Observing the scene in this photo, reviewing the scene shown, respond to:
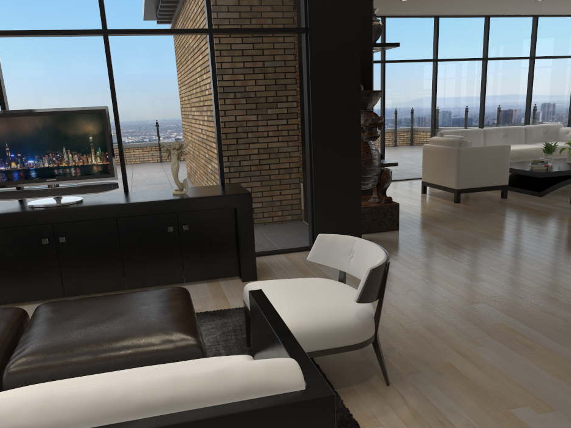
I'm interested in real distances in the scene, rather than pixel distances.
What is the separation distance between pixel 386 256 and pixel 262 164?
8.85ft

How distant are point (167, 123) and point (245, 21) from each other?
3.64 feet

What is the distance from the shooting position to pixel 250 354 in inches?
121

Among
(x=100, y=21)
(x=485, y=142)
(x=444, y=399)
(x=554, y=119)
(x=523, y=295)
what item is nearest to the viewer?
(x=444, y=399)

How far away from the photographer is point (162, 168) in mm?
4921

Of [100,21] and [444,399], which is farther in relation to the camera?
[100,21]

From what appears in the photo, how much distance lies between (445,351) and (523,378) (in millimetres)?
461

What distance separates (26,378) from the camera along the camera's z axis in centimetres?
213

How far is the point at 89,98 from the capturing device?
4675mm

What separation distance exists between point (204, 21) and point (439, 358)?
11.3 ft

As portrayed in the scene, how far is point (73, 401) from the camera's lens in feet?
3.78

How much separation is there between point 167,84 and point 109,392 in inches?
157

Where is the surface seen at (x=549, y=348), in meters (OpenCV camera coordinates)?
(1.51, 0.77, 3.00)

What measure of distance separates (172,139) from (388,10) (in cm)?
529

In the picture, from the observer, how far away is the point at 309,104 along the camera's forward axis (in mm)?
5104

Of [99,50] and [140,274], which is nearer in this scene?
[140,274]

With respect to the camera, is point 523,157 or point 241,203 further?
point 523,157

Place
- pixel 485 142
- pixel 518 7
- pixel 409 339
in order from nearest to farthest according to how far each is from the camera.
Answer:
pixel 409 339
pixel 518 7
pixel 485 142

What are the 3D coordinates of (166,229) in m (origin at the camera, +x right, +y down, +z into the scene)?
(-0.95, 0.13, 4.32)

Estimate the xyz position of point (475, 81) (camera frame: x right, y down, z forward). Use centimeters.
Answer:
(341, -237, 994)

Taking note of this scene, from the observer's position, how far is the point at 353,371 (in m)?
2.85

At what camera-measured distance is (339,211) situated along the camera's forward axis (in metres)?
5.31

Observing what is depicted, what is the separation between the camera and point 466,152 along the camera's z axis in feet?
24.1
